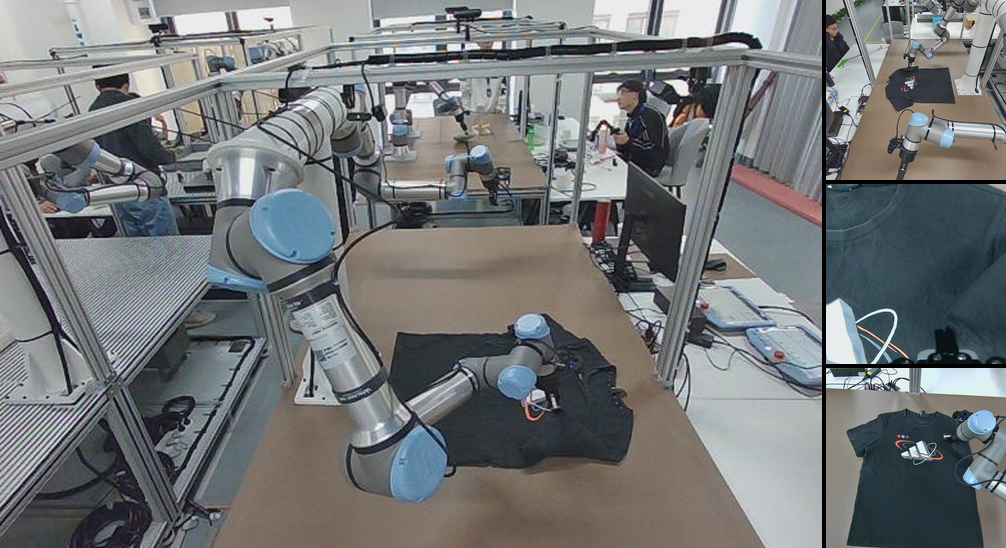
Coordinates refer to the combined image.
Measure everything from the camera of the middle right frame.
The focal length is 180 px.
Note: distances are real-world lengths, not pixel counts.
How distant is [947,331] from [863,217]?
198 millimetres

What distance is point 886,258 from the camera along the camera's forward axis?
0.812 ft

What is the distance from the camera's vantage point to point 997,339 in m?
0.18

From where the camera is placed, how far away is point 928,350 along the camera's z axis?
0.12 metres

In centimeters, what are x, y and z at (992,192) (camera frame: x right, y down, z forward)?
(9.9, -10.5, 23.0)

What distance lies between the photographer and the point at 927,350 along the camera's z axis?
125 millimetres

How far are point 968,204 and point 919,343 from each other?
186 mm

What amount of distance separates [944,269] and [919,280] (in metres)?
0.03

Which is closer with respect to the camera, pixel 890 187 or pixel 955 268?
pixel 955 268

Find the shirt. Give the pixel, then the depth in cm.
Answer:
(922, 258), 23.7 cm

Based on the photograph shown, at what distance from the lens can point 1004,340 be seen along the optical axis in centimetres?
18.4

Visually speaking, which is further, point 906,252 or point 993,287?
point 906,252

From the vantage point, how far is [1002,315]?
0.19 metres

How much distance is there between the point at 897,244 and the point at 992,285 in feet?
0.43

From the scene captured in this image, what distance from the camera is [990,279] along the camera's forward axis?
19.1 centimetres

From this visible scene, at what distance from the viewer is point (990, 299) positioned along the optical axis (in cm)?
18.7

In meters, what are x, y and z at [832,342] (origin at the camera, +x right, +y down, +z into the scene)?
(-0.100, 0.083, 0.232)

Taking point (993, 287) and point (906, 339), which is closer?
point (993, 287)
